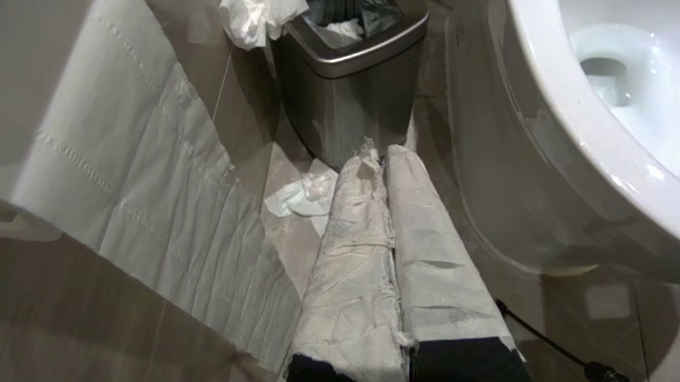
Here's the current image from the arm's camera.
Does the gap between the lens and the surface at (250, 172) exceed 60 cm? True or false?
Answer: True
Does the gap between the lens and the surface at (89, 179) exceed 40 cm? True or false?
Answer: False
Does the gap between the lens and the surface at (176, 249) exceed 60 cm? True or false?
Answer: False
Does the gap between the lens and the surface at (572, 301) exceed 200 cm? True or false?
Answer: False
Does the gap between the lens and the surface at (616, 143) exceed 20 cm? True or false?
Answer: True
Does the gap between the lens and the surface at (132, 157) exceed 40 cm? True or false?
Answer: False
